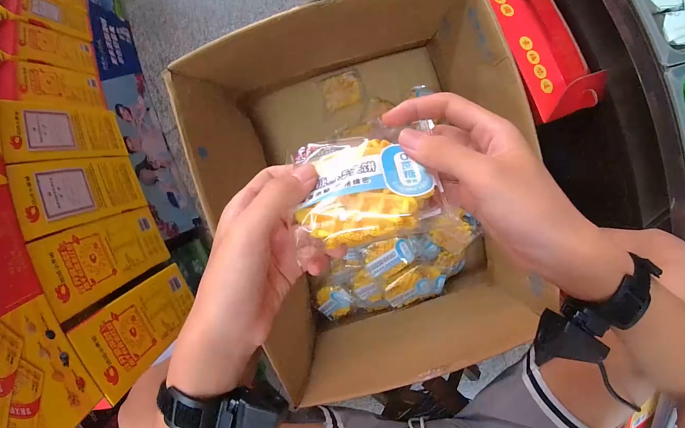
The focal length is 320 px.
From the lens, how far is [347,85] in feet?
2.053

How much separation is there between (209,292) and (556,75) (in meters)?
0.501

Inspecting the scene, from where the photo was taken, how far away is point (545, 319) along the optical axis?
0.191 meters

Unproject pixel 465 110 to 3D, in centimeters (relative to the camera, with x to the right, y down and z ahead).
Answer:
(8.0, -6.9, 19.3)

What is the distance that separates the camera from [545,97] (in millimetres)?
371

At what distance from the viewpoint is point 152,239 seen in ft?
1.679

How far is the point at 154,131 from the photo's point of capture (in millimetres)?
660

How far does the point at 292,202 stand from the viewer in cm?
18.9

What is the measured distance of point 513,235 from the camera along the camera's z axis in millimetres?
161

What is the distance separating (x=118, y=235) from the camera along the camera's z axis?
41.7cm

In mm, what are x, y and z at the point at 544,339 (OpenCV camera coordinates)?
(145, 88, 182)

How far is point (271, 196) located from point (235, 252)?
3.8 centimetres

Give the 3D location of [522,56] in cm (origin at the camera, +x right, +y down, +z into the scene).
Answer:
(25.3, -23.2, 36.5)

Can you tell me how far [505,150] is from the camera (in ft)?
0.565
